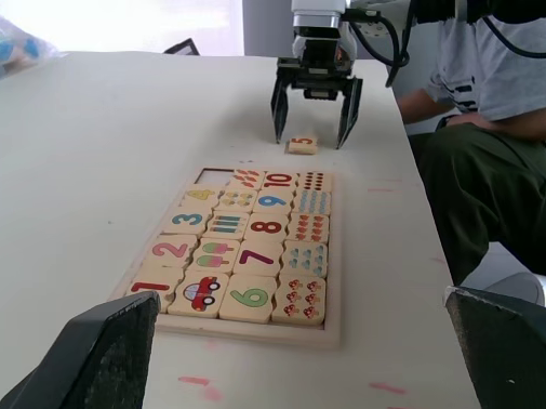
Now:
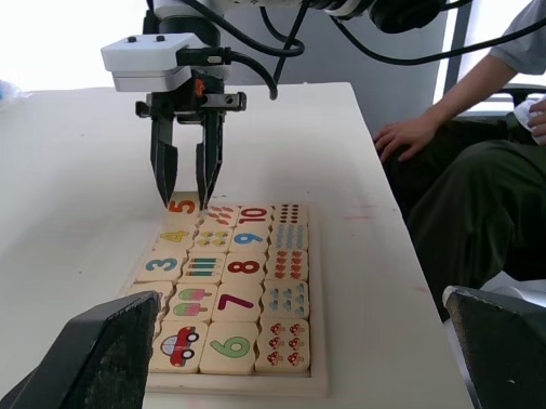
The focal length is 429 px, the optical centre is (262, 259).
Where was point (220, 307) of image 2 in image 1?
[241, 261]
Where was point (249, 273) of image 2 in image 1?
[271, 232]
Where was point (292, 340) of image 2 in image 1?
[309, 295]
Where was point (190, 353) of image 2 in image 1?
[211, 300]
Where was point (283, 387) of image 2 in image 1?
[297, 337]
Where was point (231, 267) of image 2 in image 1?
[254, 226]
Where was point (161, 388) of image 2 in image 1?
[182, 329]
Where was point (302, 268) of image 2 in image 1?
[322, 232]
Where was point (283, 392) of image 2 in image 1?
[297, 341]
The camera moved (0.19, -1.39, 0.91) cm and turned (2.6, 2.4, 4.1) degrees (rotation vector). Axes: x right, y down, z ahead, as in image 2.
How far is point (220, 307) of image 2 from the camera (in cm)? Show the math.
Match in image 1: (241, 261)
Lens distortion: small
Without the rotation = (241, 261) rotated by (-2.6, -2.4, -4.1) degrees = (224, 283)
Disparity in y = 283 - 307 = -24 px
Pixels from centre = 283 - 259 = 24 px
Depth = (focal length · move down - pixels from centre · move ahead) / disparity = (429 · (-1.39) - 24 · 0.91) / (-24) = (-596.31 - 21.84) / (-24) = -618.15 / (-24) = 25.8 cm
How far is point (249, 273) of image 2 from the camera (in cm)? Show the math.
Match in image 1: (271, 232)
Lens distortion: small
Without the rotation = (271, 232) rotated by (-2.6, -2.4, -4.1) degrees = (252, 252)
Disparity in y = 252 - 273 = -21 px
Pixels from centre = 252 - 259 = -7 px
Depth = (focal length · move down - pixels from centre · move ahead) / disparity = (429 · (-1.39) - (-7) · 0.91) / (-21) = (-596.31 - (-6.37)) / (-21) = -589.94 / (-21) = 28.1 cm
